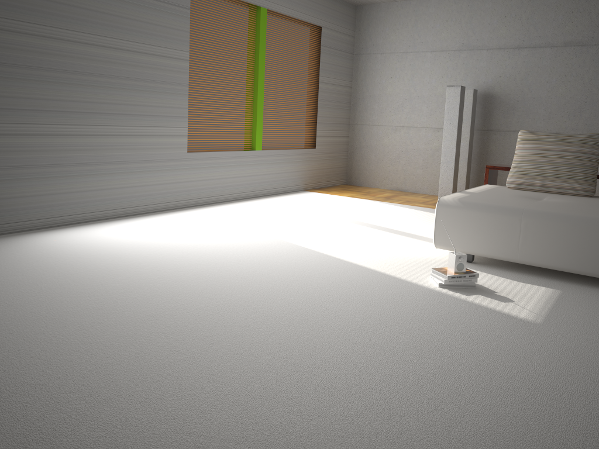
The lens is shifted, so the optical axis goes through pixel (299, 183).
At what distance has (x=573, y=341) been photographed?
276 cm

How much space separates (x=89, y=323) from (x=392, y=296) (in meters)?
1.81

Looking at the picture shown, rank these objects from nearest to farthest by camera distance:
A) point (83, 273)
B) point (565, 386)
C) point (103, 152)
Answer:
point (565, 386), point (83, 273), point (103, 152)

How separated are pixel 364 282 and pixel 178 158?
3.19m

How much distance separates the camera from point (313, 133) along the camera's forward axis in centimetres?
873

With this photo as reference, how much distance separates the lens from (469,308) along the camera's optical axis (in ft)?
10.5

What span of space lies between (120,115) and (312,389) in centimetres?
401

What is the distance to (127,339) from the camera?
2525 millimetres

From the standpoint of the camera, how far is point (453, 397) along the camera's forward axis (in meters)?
2.12

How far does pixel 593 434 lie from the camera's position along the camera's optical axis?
1.91m

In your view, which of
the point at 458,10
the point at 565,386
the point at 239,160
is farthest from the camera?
the point at 458,10

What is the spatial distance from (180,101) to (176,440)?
4.67m

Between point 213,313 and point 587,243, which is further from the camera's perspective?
point 587,243

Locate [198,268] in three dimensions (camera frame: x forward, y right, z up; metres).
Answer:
(3.77, -0.74, -0.62)

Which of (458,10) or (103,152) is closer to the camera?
(103,152)

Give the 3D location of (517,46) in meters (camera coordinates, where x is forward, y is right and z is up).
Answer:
(7.57, 3.20, 2.00)

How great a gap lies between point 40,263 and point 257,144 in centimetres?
386

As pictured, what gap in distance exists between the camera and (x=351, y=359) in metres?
2.42

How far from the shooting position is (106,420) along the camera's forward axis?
185 centimetres

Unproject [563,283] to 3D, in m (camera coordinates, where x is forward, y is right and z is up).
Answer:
(3.80, 1.94, -0.74)

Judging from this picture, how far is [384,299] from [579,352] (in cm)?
111

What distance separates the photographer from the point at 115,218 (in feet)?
17.7

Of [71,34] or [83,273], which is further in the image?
[71,34]
